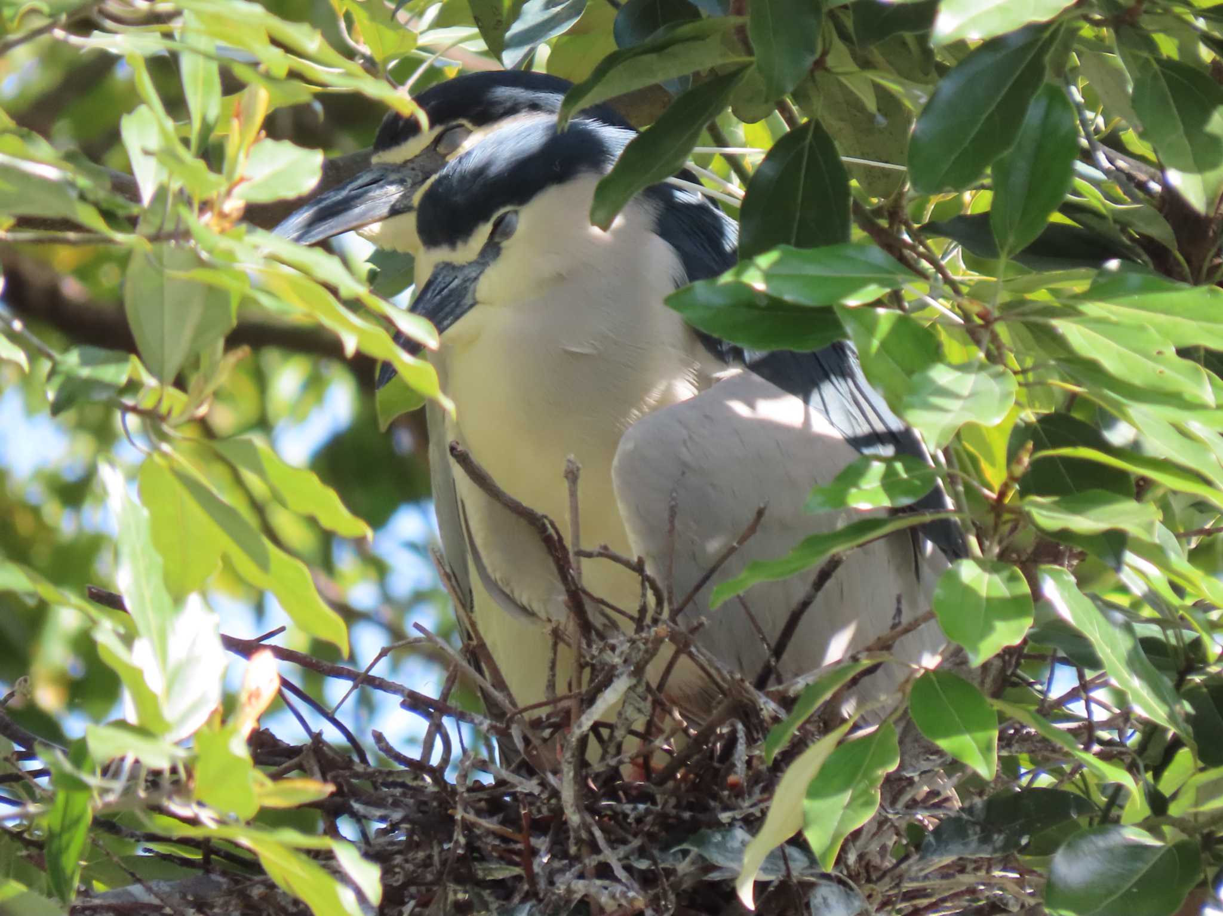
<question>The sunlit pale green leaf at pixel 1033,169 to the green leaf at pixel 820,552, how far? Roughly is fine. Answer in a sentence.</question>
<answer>The straight-line distance between the sunlit pale green leaf at pixel 1033,169 and the green leaf at pixel 820,552 is 0.18 metres.</answer>
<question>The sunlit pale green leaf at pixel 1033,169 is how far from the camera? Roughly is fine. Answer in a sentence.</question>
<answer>The sunlit pale green leaf at pixel 1033,169 sits 0.88 metres from the camera.</answer>
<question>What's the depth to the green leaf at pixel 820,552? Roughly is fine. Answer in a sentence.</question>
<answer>The distance from the camera to the green leaf at pixel 820,552 is 0.84 metres.</answer>
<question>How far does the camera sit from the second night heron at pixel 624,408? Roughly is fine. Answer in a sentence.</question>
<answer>From where the picture was taken, the second night heron at pixel 624,408 is about 1.21 metres away.</answer>
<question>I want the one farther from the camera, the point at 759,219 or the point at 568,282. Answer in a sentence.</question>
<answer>Looking at the point at 759,219 and the point at 568,282, the one further back is the point at 568,282.</answer>
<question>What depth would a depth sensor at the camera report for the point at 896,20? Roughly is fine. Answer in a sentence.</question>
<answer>The distance from the camera to the point at 896,20 is 0.94 metres.</answer>
